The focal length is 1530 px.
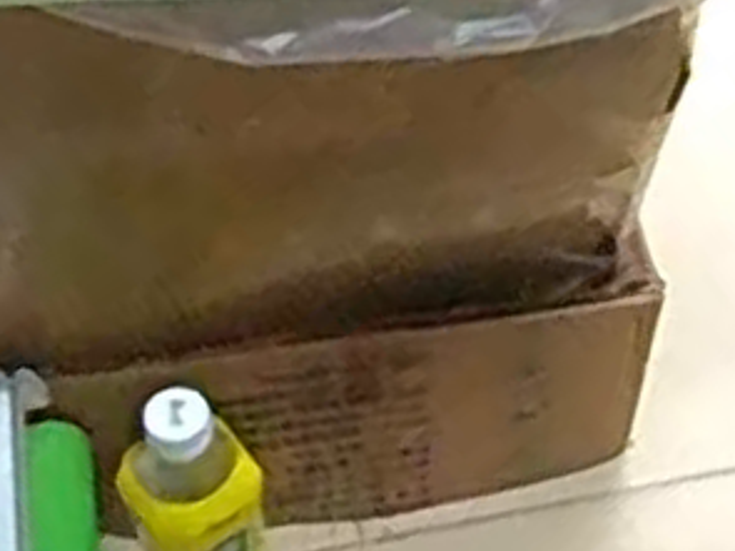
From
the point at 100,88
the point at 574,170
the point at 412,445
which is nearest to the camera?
the point at 100,88

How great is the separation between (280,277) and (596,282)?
17.6 centimetres

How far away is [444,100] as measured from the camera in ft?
2.39

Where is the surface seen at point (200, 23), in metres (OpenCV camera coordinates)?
(-0.064, -0.097, 0.599)

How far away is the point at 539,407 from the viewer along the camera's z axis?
2.931ft

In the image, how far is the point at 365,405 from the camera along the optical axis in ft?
2.83

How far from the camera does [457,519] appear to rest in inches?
36.40

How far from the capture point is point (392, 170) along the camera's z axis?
2.506 ft

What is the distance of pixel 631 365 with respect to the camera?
35.26 inches

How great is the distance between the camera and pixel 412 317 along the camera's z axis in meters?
0.84

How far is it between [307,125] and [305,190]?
4.5 centimetres

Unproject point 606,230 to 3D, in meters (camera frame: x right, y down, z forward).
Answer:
(0.130, -0.024, 0.828)

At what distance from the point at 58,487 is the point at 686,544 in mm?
370

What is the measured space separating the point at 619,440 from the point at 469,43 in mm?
389

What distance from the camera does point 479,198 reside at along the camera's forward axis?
0.78 meters

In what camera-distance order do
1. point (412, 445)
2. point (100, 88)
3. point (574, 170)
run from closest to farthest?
point (100, 88) → point (574, 170) → point (412, 445)

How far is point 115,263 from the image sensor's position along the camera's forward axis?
774mm

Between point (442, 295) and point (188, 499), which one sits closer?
point (188, 499)

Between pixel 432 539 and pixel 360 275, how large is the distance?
0.19m

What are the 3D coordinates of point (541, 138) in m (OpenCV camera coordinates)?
(0.086, -0.068, 0.751)

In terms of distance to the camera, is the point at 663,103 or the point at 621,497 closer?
the point at 663,103

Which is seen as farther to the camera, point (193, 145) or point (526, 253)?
point (526, 253)

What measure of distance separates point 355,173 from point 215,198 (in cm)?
6.9
